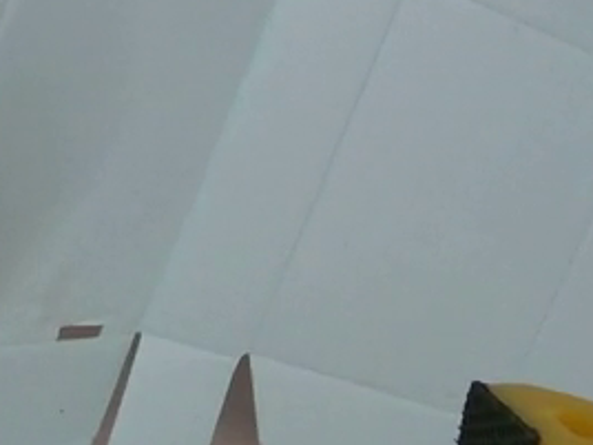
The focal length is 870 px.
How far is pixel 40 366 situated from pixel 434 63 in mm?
161

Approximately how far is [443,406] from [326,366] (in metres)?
0.048

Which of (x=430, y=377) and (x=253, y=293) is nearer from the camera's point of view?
(x=253, y=293)

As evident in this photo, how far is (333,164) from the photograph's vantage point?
0.300m

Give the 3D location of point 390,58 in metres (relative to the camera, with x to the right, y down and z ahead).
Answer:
(0.031, -0.055, 0.293)

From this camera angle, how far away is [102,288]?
269 mm

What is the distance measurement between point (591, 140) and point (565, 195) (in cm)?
2.1

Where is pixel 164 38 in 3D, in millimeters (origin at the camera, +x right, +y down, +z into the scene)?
(-37, -51, 238)

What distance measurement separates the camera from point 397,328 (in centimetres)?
32.1

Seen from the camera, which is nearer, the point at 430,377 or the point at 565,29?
the point at 565,29

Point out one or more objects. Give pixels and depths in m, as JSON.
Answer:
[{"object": "sheet", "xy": [224, 133], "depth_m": 0.282}]

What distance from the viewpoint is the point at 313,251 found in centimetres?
30.8

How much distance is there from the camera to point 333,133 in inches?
11.67

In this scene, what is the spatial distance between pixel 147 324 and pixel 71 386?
1.27 inches

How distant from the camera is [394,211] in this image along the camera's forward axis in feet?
1.019

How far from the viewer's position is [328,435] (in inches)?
12.73

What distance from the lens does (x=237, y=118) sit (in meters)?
0.283

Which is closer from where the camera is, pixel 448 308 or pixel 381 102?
pixel 381 102
